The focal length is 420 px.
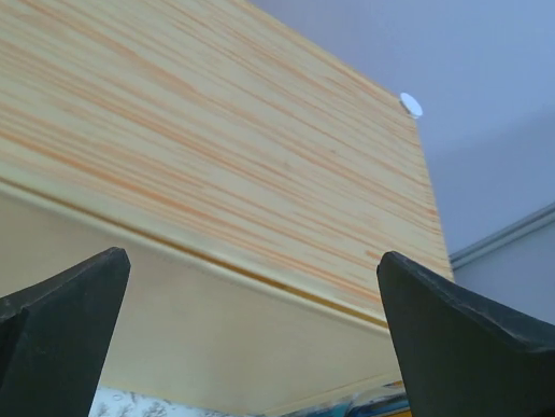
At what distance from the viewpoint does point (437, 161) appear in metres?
0.775

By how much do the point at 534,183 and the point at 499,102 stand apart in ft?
0.849

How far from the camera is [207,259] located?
9.18 inches

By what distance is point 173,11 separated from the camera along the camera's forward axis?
33.6 cm

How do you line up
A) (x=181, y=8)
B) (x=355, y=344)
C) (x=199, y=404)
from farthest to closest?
(x=199, y=404), (x=181, y=8), (x=355, y=344)

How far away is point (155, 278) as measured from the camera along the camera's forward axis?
0.806ft

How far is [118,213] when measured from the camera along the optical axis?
0.700ft

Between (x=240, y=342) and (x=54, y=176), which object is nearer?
(x=54, y=176)

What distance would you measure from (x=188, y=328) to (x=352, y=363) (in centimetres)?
13.7

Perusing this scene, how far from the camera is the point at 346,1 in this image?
0.527 meters

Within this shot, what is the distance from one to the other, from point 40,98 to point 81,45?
57 millimetres

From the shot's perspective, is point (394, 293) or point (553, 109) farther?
point (553, 109)

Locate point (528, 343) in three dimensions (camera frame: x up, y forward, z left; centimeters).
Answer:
(-2.2, 7.0, -4.1)

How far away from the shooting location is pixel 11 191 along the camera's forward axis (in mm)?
189

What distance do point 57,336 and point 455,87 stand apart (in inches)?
26.33

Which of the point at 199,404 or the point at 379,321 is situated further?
the point at 199,404

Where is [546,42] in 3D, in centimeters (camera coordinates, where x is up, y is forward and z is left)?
(23.0, 59.1, -37.4)

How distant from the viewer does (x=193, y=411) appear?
1.600ft

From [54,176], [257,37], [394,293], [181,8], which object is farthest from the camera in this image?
[257,37]

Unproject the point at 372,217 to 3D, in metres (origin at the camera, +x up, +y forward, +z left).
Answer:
(-0.007, 0.349, -0.078)

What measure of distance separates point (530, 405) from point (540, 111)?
2.498ft

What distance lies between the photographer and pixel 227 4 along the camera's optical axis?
1.286 feet

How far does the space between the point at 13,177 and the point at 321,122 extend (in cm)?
26.0
